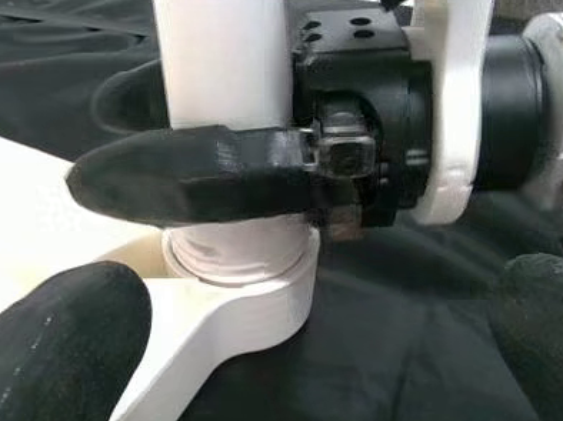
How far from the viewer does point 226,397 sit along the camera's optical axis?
209mm

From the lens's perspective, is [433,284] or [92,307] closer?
[92,307]

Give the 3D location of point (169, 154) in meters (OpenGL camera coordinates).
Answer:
(-0.028, 0.014, -0.144)

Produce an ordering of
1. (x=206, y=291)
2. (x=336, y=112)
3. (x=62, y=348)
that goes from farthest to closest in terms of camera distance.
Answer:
(x=206, y=291) > (x=336, y=112) > (x=62, y=348)

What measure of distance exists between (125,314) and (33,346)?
22 millimetres

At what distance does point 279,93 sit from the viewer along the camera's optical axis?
16.4 centimetres

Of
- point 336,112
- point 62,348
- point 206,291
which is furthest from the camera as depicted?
point 206,291

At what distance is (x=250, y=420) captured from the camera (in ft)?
0.66

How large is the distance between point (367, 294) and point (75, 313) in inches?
7.29

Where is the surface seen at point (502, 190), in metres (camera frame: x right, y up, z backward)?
(0.064, 0.006, -0.170)

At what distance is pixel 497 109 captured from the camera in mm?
152

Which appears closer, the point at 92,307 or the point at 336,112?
the point at 92,307

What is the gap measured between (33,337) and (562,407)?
2.77 inches

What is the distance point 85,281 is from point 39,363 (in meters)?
0.02

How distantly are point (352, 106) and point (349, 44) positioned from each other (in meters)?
0.02

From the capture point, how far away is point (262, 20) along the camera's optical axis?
152mm

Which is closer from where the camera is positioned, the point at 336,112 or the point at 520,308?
the point at 520,308

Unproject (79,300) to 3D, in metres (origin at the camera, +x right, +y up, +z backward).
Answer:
(-0.028, -0.012, -0.078)

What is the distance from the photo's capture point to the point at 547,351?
0.08 metres

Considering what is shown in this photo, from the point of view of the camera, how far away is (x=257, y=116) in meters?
0.16

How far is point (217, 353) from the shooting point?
0.698ft

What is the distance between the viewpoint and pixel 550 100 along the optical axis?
5.96 inches
